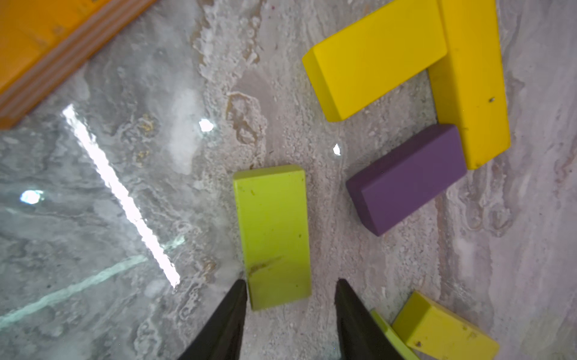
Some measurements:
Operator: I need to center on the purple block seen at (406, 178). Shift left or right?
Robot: Right.
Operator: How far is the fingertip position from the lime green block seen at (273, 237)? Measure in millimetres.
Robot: 28 millimetres.
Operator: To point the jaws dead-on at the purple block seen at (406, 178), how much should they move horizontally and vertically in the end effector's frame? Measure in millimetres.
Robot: 57 millimetres to the right, 42 millimetres up.
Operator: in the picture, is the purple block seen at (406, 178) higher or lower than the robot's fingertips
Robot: Higher.
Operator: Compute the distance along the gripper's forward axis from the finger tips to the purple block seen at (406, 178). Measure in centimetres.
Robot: 2.7 centimetres.
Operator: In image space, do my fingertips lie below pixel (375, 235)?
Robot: Yes.
